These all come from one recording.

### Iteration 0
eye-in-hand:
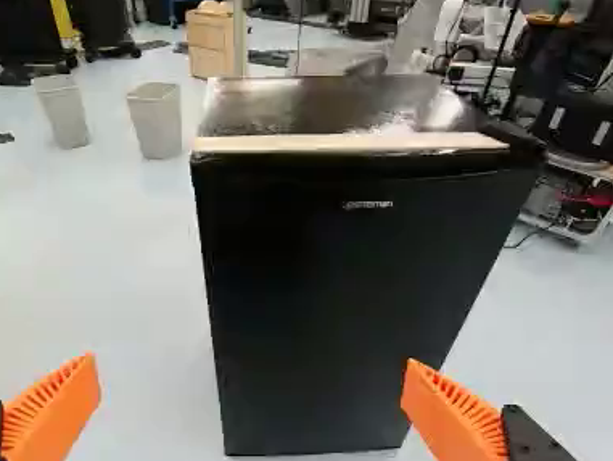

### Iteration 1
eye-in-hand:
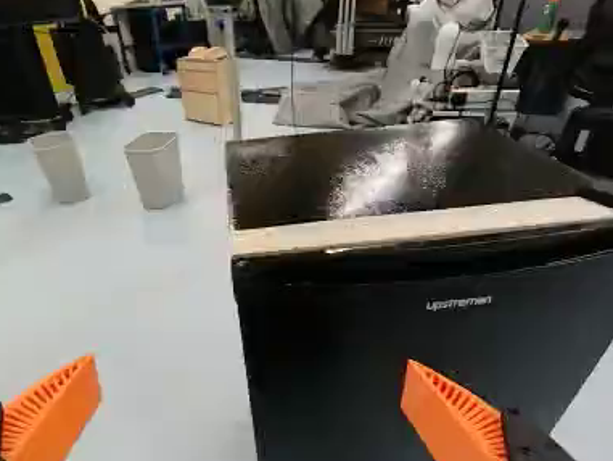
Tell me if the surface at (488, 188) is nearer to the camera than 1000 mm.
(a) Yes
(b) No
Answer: (a) Yes
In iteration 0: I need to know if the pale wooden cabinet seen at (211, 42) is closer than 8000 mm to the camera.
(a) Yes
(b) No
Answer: (a) Yes
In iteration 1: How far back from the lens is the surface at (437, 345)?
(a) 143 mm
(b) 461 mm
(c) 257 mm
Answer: (b) 461 mm
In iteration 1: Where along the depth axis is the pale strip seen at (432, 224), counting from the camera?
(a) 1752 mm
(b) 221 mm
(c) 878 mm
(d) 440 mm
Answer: (d) 440 mm
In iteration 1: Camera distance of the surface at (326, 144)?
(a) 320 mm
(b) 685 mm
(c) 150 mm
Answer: (b) 685 mm
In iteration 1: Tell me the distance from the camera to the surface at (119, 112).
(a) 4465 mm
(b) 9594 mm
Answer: (a) 4465 mm
